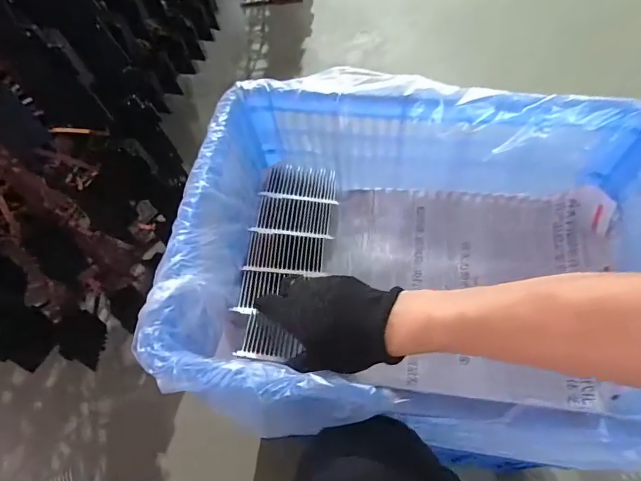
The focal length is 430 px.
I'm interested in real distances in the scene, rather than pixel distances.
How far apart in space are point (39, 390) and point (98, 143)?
0.513 m

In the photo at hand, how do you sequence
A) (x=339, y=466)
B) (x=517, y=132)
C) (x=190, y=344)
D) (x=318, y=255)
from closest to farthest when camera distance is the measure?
(x=339, y=466) → (x=190, y=344) → (x=517, y=132) → (x=318, y=255)

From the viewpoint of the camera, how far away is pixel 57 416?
83.8cm

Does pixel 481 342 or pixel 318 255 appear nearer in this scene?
pixel 481 342

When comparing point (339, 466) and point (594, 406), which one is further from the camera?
point (594, 406)

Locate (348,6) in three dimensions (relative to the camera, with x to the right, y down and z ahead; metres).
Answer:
(0.093, -0.754, 1.462)

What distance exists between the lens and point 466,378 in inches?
19.99

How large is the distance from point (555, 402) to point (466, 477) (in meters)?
0.329

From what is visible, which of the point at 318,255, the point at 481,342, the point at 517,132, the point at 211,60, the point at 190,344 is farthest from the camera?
the point at 211,60

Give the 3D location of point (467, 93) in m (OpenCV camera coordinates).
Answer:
(0.158, -0.156, 0.473)

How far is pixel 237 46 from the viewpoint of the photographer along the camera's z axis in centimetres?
139.1

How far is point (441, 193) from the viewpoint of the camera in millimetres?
618

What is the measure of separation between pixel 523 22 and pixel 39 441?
183.1 cm

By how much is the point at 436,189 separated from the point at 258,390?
0.379 metres

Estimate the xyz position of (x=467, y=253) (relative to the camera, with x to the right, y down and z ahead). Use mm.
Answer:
(200, 19, 586)

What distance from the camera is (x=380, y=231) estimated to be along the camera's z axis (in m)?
0.614

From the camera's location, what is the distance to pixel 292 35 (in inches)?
55.29

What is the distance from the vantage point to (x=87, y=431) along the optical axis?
0.826 m

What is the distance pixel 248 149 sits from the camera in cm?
55.3

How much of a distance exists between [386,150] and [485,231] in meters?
0.185

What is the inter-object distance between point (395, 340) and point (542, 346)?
104 mm

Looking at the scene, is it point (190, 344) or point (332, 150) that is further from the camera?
point (332, 150)

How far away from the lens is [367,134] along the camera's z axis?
1.702 ft
